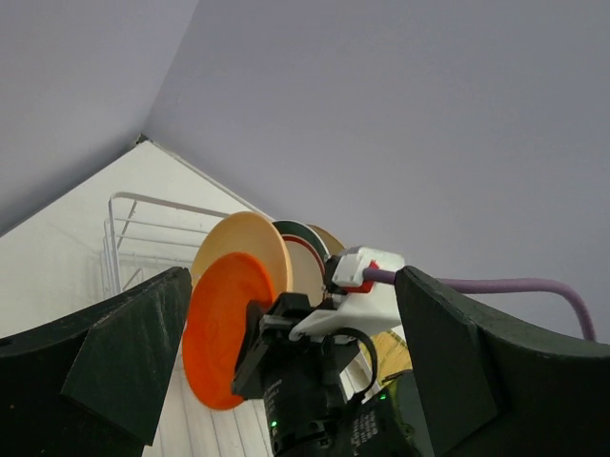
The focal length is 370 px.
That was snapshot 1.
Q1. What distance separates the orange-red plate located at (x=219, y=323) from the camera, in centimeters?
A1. Roughly 40.4 cm.

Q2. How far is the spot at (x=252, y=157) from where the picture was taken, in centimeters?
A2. Somewhere near 76.7 cm.

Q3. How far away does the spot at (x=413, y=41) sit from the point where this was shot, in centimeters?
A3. 60.8 cm, roughly.

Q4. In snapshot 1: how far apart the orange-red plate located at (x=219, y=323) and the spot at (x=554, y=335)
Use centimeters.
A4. Looks like 36.5 cm.

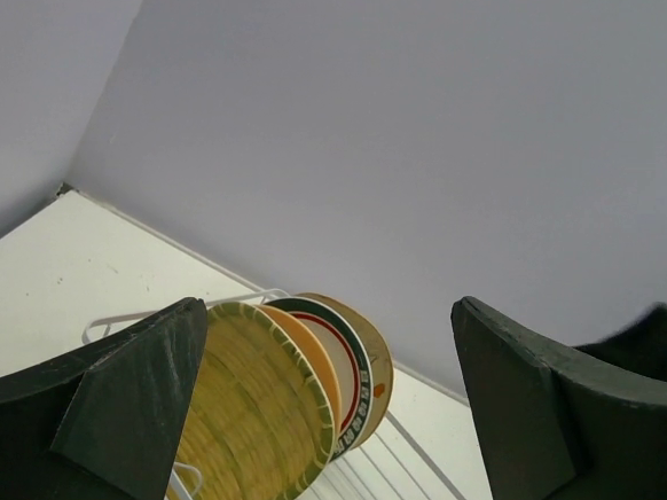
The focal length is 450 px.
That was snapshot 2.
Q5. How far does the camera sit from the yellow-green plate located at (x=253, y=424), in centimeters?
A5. Approximately 37.8 cm.

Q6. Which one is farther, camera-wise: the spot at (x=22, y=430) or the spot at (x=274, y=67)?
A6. I think the spot at (x=274, y=67).

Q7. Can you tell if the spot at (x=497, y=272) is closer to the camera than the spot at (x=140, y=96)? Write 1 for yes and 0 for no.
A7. 0

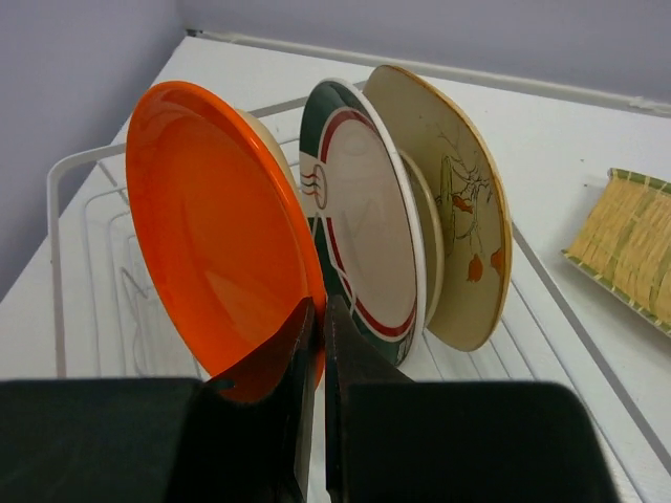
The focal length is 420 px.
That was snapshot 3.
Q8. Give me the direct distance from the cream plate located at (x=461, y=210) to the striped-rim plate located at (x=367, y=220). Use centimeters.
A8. Around 6.1 cm, point to point.

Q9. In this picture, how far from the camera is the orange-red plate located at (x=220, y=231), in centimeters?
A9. The orange-red plate located at (x=220, y=231) sits about 20.5 cm away.

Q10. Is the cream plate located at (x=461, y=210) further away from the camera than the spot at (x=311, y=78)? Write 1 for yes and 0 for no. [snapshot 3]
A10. 0

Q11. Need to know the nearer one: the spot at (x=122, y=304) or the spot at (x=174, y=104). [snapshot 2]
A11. The closer one is the spot at (x=122, y=304).

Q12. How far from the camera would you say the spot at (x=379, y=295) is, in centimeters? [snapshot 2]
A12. The camera is 88.4 cm from the spot at (x=379, y=295).

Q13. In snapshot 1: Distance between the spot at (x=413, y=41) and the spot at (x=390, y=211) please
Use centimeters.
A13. About 32.8 cm, straight-line.

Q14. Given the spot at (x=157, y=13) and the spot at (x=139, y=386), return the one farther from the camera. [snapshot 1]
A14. I think the spot at (x=157, y=13).

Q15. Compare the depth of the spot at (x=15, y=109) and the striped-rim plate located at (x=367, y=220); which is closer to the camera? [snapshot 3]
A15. It's the striped-rim plate located at (x=367, y=220).

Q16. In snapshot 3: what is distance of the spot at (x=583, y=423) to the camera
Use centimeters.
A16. 3.2 cm from the camera.

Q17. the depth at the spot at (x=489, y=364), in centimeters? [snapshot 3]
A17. Looks like 35.1 cm.

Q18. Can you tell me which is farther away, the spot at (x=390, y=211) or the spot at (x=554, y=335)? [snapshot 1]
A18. The spot at (x=390, y=211) is deeper.

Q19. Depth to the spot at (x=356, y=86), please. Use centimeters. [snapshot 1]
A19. Maybe 66.2 cm.

